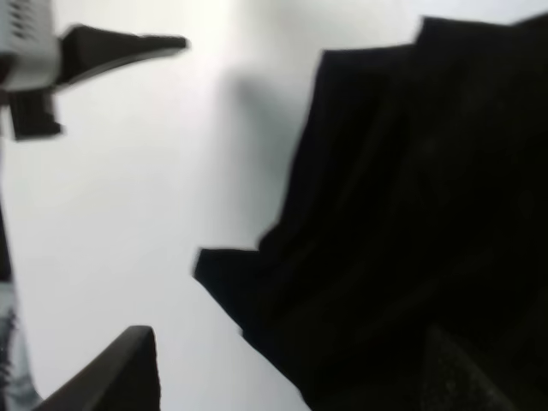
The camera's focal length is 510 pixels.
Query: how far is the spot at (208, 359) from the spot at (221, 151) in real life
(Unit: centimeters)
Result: As the crow flies, the spot at (221, 151) to the spot at (208, 359) is 11.5cm.
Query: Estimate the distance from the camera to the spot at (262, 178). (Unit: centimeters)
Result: The distance from the camera to the spot at (262, 178) is 26.4cm.
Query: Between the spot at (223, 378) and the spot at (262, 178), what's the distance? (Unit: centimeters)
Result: The spot at (262, 178) lies at a distance from the spot at (223, 378) of about 10.6cm.
